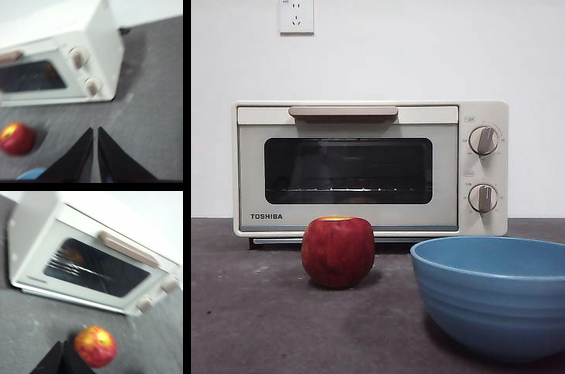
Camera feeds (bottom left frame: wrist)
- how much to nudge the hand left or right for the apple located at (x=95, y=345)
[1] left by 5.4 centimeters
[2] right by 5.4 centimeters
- 2
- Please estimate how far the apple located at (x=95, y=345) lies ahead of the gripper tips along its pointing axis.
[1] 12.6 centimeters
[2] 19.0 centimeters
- 2
